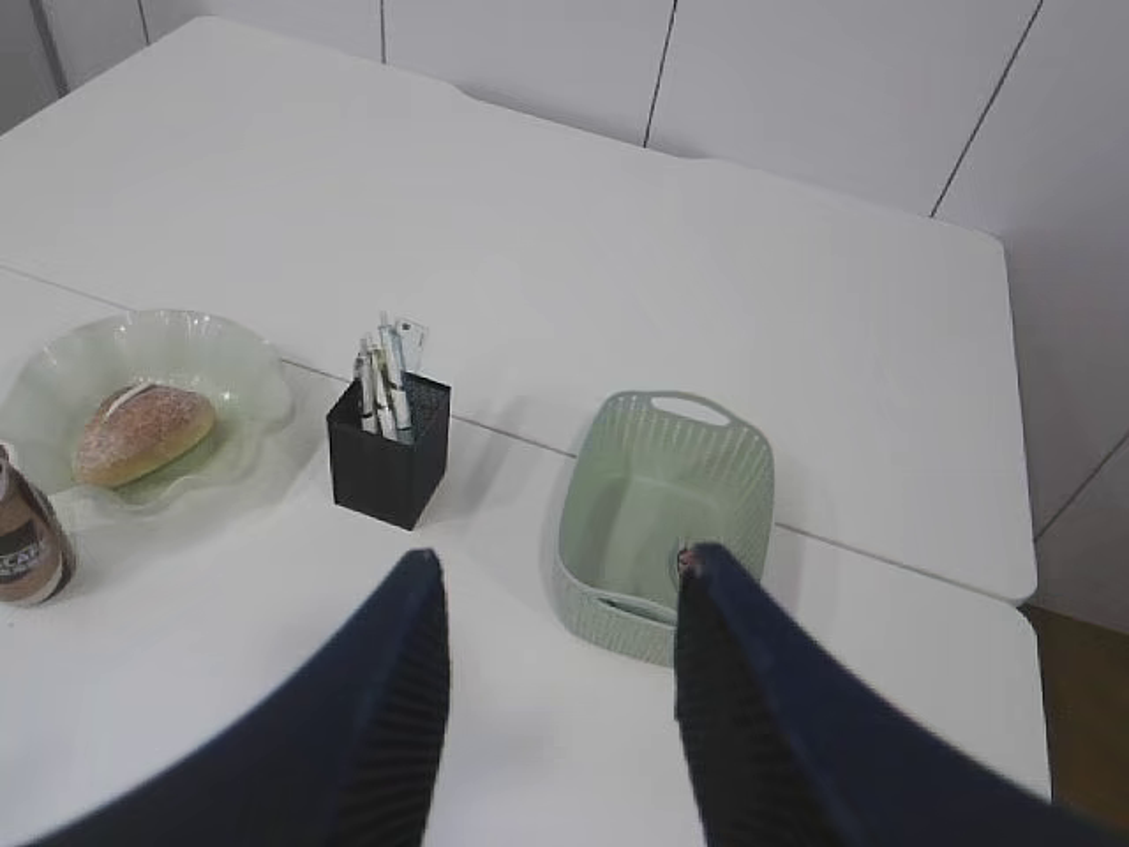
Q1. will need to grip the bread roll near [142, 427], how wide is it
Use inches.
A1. 2.8 in

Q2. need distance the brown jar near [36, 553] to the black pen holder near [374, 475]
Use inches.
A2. 9.2 in

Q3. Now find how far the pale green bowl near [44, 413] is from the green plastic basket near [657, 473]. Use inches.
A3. 20.4 in

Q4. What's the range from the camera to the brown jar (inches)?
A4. 23.7 in

